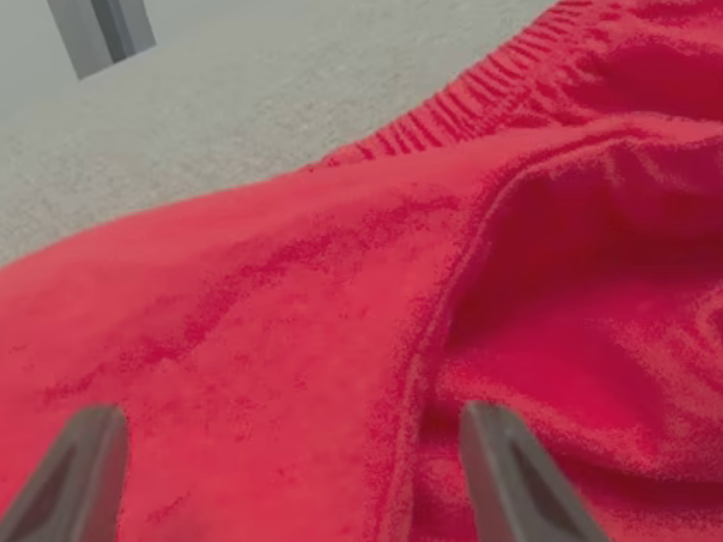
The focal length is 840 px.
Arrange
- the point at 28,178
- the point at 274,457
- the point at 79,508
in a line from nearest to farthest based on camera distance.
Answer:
the point at 79,508 < the point at 274,457 < the point at 28,178

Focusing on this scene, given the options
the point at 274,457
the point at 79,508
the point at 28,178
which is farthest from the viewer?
the point at 28,178

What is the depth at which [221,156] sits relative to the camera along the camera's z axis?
0.25 metres

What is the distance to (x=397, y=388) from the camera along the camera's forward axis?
0.12m

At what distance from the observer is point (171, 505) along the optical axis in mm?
117

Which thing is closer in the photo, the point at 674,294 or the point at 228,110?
the point at 674,294

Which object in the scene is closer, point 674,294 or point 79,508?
point 79,508

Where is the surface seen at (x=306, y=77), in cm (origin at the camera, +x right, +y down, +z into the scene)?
(-1.9, -6.3, 28.3)

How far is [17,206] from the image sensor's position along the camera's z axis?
0.25 metres

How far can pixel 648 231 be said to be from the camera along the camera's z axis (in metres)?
0.13

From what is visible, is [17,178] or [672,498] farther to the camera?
[17,178]

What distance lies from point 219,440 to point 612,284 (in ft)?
0.20

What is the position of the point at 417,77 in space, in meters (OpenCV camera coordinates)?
(0.016, -0.058, 0.265)

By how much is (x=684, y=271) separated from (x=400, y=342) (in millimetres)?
42

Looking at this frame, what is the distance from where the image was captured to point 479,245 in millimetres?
123

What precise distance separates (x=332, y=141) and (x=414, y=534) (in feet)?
0.47

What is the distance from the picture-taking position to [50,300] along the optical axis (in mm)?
138

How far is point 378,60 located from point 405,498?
0.647 ft

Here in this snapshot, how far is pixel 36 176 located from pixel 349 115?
3.99 inches

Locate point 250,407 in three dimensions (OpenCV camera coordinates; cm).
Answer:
(-1.6, 2.0, 12.0)

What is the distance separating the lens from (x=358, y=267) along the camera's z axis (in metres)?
0.12

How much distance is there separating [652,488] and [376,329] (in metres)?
0.05

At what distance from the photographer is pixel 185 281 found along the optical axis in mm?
130
